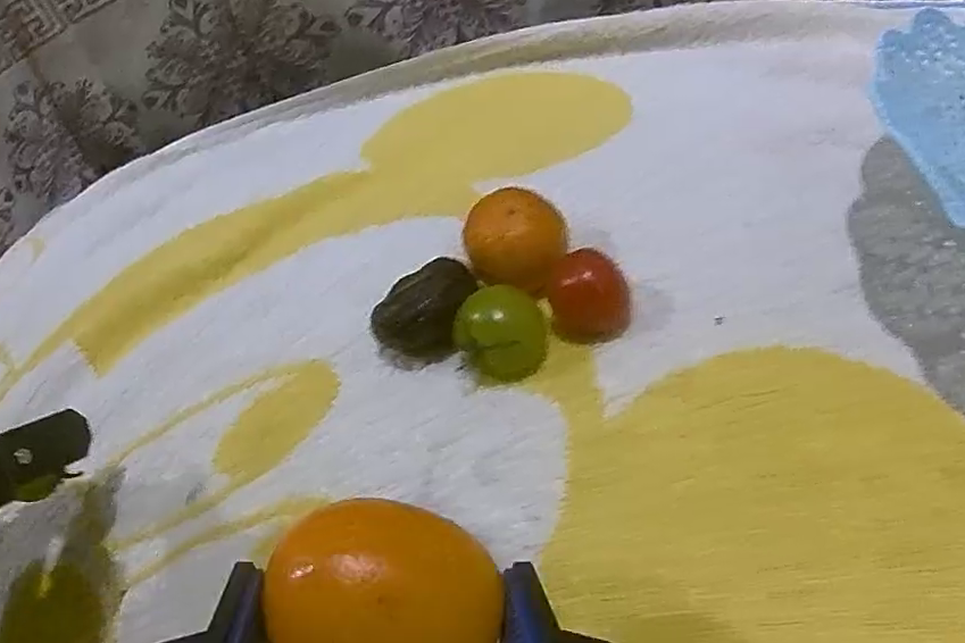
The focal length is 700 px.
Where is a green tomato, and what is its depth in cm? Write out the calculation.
Position in the image: (501, 327)
Edge pixels: (468, 297), (538, 367)
Apparent span = √((538 − 468)² + (367 − 297)²) = 99 px
True span ≈ 3.1 cm
Depth = focal length × true span ÷ apparent span = 700 × 3.1 ÷ 99 = 21.9 cm
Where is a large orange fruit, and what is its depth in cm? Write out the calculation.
Position in the image: (382, 599)
Edge pixels: (263, 603), (501, 603)
Apparent span = 501 − 263 = 238 px
True span ≈ 4.0 cm
Depth = focal length × true span ÷ apparent span = 700 × 4.0 ÷ 238 = 11.8 cm
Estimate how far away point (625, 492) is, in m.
0.180
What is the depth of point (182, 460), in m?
0.257
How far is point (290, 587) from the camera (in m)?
0.111
